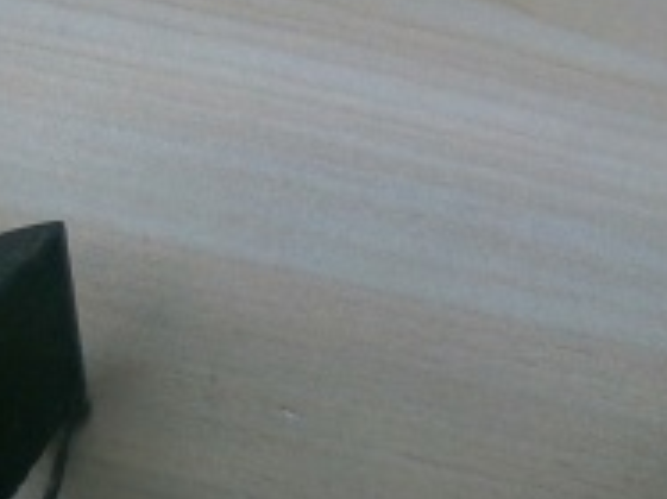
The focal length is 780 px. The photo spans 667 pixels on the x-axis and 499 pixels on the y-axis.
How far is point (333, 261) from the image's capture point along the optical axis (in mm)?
106

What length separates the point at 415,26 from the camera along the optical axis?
0.12 metres

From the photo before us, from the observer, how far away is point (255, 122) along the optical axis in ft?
0.38

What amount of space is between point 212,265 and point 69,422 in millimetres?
26

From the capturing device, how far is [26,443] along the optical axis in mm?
74

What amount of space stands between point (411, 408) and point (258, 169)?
0.04m

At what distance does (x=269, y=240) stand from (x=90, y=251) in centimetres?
2.5

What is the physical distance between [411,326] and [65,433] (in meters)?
0.04

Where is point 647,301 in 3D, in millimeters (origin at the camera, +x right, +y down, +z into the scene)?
(42, 7, 101)

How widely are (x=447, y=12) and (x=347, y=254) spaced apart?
4.5 centimetres

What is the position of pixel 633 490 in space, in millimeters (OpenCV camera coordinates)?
(36, 29, 92)

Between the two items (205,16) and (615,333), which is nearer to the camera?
(615,333)

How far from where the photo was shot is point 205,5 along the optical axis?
0.411ft

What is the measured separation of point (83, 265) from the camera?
108 mm

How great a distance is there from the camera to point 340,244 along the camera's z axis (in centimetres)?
10.7

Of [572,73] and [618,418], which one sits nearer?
[618,418]

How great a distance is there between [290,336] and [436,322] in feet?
0.06

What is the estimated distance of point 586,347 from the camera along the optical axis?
0.10 m

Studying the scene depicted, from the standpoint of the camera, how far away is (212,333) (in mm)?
103

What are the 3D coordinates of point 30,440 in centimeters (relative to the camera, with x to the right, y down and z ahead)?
(-2.8, 1.8, 7.5)
